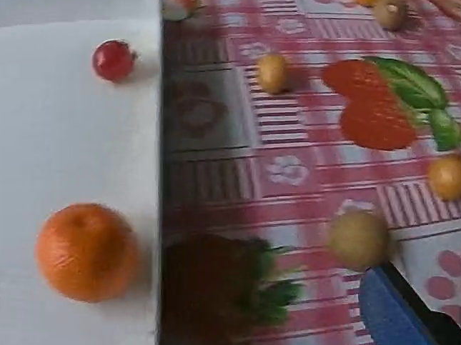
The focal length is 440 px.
If the image is split into two equal columns numbered 0 and 1 from the right, which holds the orange at (85, 247), column 0 or column 1?
=> Column 1.
Would taping a card over the right half of the image leave the orange at (85, 247) mostly uncovered?
=> Yes.
